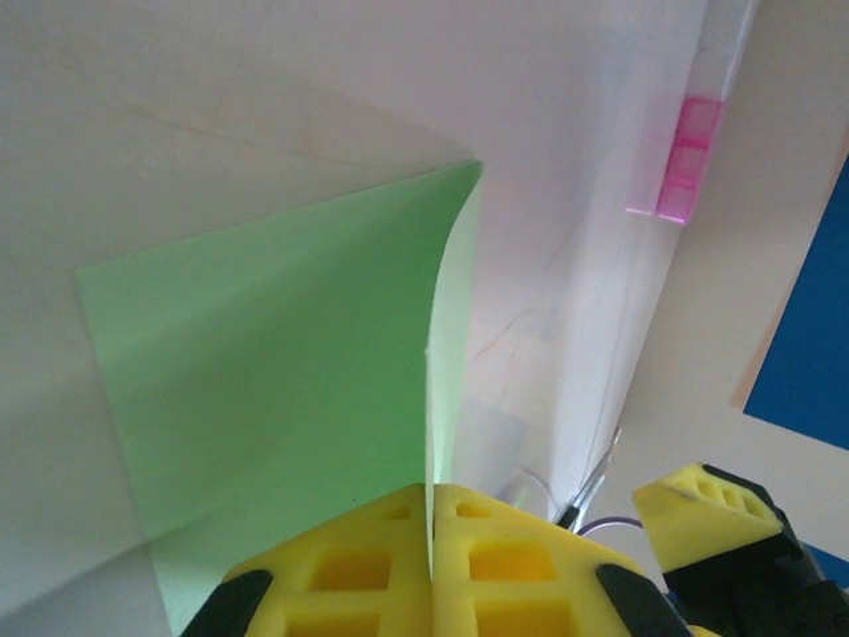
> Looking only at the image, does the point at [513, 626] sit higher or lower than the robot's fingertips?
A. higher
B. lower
B.
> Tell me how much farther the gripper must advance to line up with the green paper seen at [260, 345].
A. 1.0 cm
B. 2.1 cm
A.
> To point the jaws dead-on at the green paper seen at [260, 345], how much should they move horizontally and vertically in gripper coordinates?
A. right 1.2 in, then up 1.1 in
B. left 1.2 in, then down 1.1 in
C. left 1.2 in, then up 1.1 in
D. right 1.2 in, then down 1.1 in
C.
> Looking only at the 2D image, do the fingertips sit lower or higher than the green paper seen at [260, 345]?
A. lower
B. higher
A.
